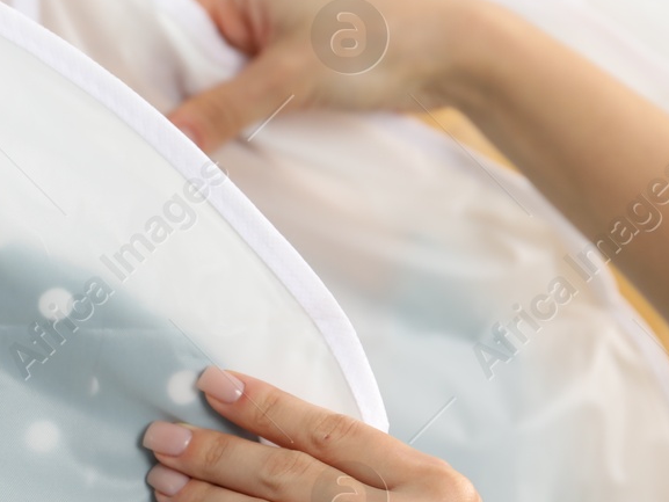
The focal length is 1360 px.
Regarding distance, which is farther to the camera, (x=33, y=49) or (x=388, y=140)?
(x=388, y=140)

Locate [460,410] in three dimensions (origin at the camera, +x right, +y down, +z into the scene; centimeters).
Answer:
(6, 8, 70)

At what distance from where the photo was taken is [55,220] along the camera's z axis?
0.53m

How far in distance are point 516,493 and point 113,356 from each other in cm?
25

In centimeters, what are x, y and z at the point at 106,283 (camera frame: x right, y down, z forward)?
(-9, 1, 53)

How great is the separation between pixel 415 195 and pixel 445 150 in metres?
0.04

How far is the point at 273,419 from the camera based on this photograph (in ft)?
1.79

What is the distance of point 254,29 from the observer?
0.71m

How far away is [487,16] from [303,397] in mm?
266

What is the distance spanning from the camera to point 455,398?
705 millimetres

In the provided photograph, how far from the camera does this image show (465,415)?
702mm

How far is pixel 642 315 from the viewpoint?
840 mm

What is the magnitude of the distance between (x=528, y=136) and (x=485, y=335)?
11 cm

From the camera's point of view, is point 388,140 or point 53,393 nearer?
point 53,393

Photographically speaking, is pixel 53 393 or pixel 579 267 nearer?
pixel 53 393

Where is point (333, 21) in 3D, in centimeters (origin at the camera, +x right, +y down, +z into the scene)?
(0, -12, 69)

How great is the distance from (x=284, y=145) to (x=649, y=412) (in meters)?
0.24

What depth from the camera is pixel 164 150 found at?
54cm

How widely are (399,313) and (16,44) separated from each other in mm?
279

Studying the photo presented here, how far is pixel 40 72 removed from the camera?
52 cm

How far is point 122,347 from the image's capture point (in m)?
0.54
